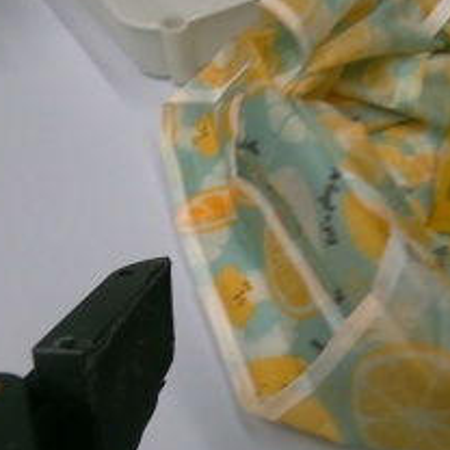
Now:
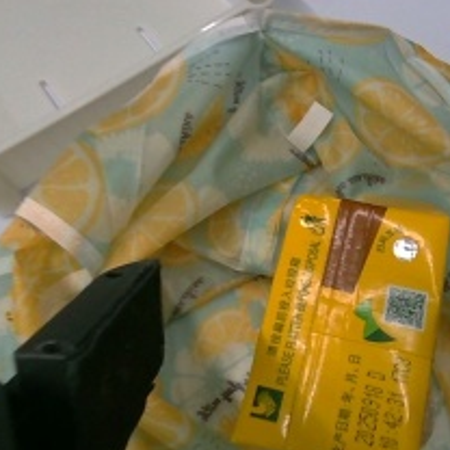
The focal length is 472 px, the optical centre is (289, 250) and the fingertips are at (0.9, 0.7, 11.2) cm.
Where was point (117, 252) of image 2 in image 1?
[317, 57]
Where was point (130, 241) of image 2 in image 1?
[328, 51]
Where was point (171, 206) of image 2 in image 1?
[356, 34]
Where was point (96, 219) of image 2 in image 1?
[312, 19]
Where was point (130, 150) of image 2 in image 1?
out of view
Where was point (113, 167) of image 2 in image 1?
out of view
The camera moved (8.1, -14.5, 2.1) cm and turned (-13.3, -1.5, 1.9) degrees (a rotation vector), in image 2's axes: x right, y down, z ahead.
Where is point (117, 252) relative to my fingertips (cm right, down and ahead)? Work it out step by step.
Match in image 1: (317, 57)
Lens distortion: small
With the camera's turn undone = (317, 57) rotated by (13.3, 1.5, -1.9) degrees = (325, -89)
Parallax in y = -89 - 252 = -341 px
Pixels from centre = -89 - 250 = -339 px
Depth = (focal length × move down - pixels from centre × move ahead) / parallax = (472 × (-14.5) - (-339) × 2.1) / (-341) = (-6844 - (-711.9)) / (-341) = -6132.1 / (-341) = 18.0 cm
Right of the camera = (x - centre x) × depth / focal length = (117 - 289) × 18.0 / 472 = -6.6 cm
Down from the camera = (y - centre y) × depth / focal length = (252 - 250) × 18.0 / 472 = 0.1 cm
From the fingertips = (right, down, depth) - fingertips = (-6.6, 0.1, 18.0) - (0.9, 0.7, 11.2) = (-7.5, -0.6, 6.8) cm
Would the fingertips close on that exact spot? no
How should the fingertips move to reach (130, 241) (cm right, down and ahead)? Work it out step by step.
Match in image 1: (328, 51)
Lens distortion: small
With the camera's turn undone = (328, 51) rotated by (13.3, 1.5, -1.9) degrees = (337, -97)
Parallax in y = -97 - 241 = -338 px
Pixels from centre = -97 - 250 = -347 px
Depth = (focal length × move down - pixels from centre × move ahead) / parallax = (472 × (-14.5) - (-347) × 2.1) / (-338) = (-6844 - (-728.7)) / (-338) = -6115.3 / (-338) = 18.1 cm
Right of the camera = (x - centre x) × depth / focal length = (130 - 289) × 18.1 / 472 = -6.1 cm
Down from the camera = (y - centre y) × depth / focal length = (241 - 250) × 18.1 / 472 = -0.3 cm
From the fingertips = (right, down, depth) - fingertips = (-6.1, -0.3, 18.1) - (0.9, 0.7, 11.2) = (-7.0, -1.0, 6.9) cm
Would the fingertips close on that exact spot? no
